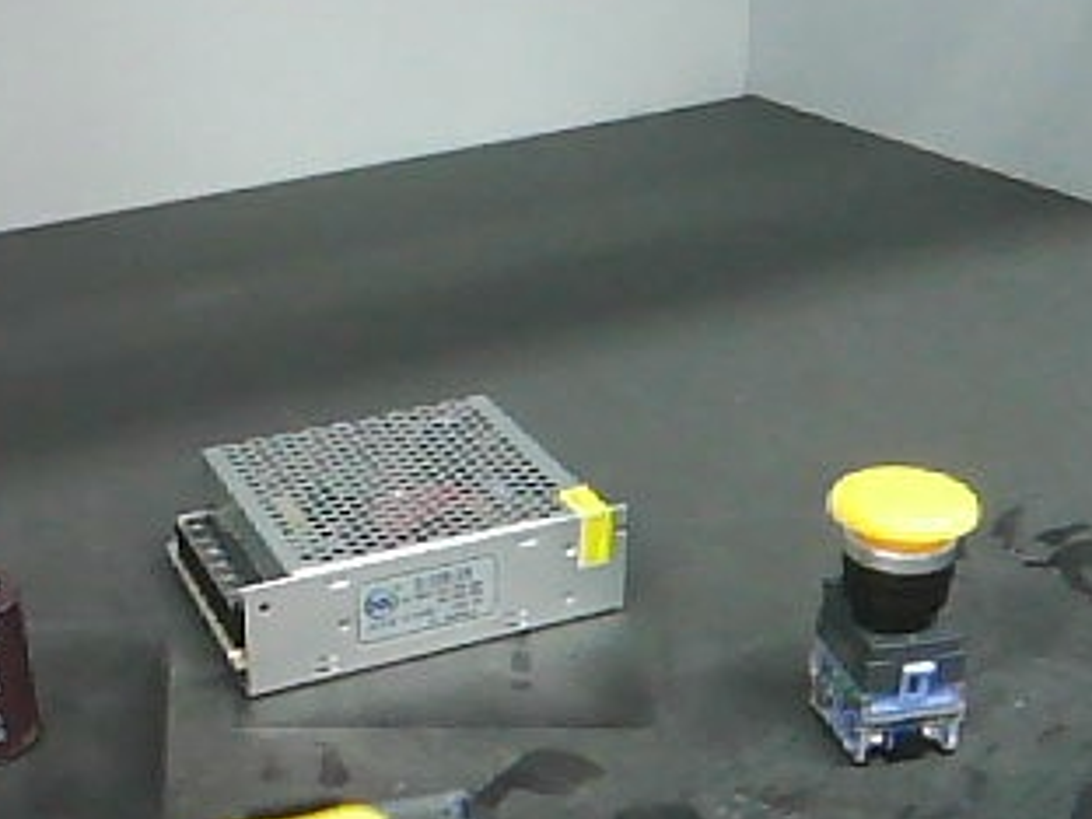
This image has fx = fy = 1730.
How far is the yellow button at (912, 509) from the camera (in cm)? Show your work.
Real size ≈ 3.9 cm
Endpoints: (827, 509), (978, 509)
Size in the image = 978 - 827 = 151 px
Depth = focal length × real size / size in the image = 1730 × 3.9 / 151 = 44.7 cm
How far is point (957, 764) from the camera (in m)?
0.488
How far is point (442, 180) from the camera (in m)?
1.008
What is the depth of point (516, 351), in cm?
76.9
